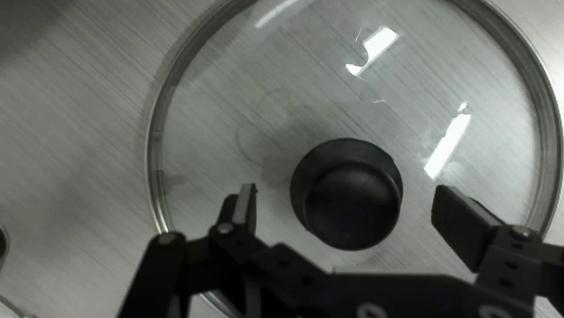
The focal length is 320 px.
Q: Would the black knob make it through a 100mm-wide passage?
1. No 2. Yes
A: 2
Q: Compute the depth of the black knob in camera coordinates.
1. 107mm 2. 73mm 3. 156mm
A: 3
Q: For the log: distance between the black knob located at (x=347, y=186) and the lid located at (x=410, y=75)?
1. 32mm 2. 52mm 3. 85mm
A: 3
